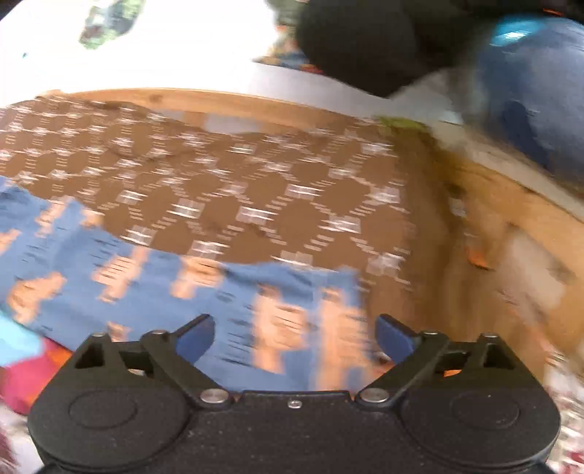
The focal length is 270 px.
How far does the spot at (248, 365) lie from the point of view of this shot? Measure in inches. Just the number.
6.9
What's the z-distance of the spot at (153, 140) from the camera? Measure in inches. Just the number.
18.6
What's the camera depth reading for the spot at (296, 267)? Measure in inches. Just the number.
10.8
Please compare the spot at (365, 219) and the spot at (199, 105) and say which is nearer to the camera.
spot at (365, 219)
